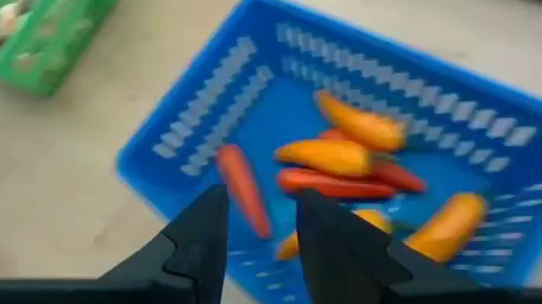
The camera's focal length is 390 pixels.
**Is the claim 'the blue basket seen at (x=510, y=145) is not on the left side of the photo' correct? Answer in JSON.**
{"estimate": "yes"}

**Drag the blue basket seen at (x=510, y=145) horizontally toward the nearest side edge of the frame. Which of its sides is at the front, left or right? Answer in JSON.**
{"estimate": "right"}

